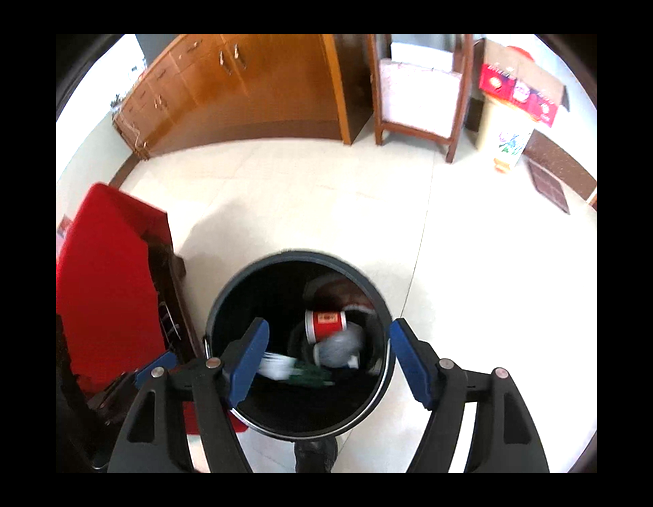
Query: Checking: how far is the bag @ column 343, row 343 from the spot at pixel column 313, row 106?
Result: Just about 30.3 in.
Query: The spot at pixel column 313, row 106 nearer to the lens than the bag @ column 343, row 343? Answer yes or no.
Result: No
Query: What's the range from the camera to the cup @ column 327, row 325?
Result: About 14.6 in from the camera.
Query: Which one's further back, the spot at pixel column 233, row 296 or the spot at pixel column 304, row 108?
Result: The spot at pixel column 304, row 108 is further.
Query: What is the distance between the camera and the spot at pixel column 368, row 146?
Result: 27.3 in from the camera.
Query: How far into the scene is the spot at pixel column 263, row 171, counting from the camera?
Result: It's 28.9 in away.
